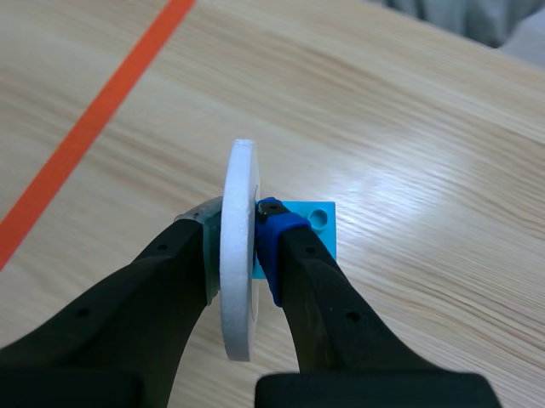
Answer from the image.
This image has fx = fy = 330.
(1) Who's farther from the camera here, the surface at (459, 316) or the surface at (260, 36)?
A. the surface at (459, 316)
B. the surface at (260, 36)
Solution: B
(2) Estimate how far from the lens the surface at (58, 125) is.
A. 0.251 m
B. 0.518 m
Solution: A
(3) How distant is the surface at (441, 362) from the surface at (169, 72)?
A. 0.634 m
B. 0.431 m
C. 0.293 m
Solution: C
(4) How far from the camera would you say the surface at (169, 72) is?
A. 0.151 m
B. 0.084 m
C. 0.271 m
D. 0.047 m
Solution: C
